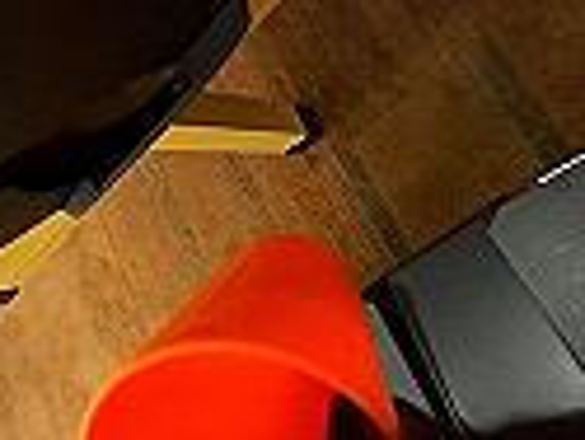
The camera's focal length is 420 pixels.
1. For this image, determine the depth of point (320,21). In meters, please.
Point (320,21) sits about 0.911 m away.
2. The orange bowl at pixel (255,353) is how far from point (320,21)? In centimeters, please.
Approximately 93.8 cm.
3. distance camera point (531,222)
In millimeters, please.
Roughly 445 mm.
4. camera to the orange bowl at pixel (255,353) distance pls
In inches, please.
Estimated at 3.8 in.
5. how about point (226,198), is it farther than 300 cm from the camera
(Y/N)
N
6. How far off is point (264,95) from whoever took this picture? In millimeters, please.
That's 1038 mm.
